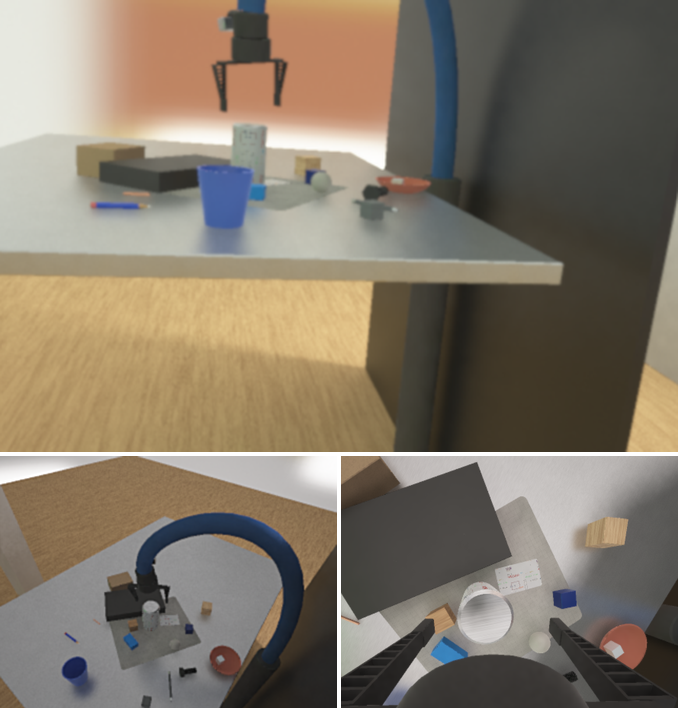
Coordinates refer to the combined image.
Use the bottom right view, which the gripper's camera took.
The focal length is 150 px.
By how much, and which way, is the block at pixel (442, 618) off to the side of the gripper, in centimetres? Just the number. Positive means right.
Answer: -8.2
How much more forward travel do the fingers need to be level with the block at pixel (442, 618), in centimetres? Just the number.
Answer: 10.3
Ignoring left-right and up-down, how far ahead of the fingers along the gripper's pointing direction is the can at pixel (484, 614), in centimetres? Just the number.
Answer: 2.8
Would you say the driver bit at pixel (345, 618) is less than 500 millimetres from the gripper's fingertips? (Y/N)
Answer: Y.
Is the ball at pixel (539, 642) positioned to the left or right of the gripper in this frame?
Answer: right
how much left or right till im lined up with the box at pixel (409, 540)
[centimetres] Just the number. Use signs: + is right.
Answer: -12.2
